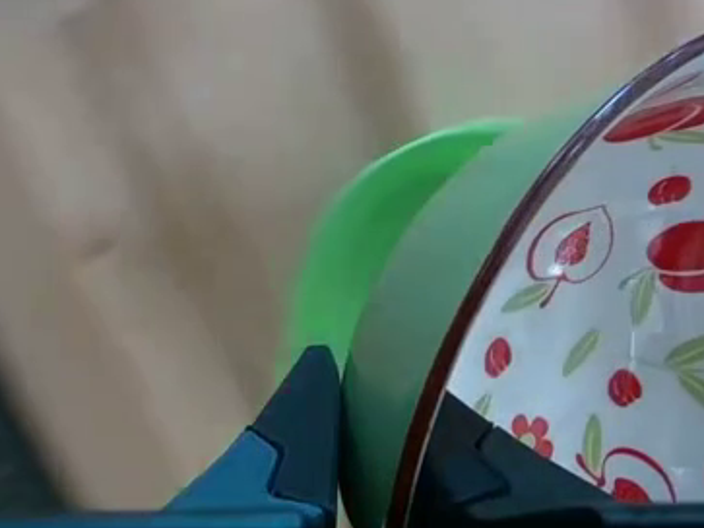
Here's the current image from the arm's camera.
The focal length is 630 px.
Question: What distance is the mini bowl @ (695, 297) from the camera at in inches?
Answer: Approximately 5.5 inches.

Question: Can you tell how far the point at (681, 377) is from the camera in inches?
Answer: 5.6 inches or so.

Question: The point at (146, 408) is how far from the camera in inches?
Answer: Roughly 9.2 inches.

Question: What is the Euclidean distance between the mini bowl @ (695, 297) and the point at (406, 257) in inches?
Answer: Around 3.2 inches, point to point.

Question: Note to self: check how much farther the point at (204, 216) is from the camera than the point at (286, 389). (Unit: inches)
Answer: Estimated 5.3 inches.

Question: depth from camera for the point at (406, 257)
(Unit: inches)
Answer: The point at (406, 257) sits about 3.6 inches away.

Question: I'd like to know which is nearer the camera: the point at (375, 449) or the point at (452, 82).
Answer: The point at (375, 449), by the look of it.

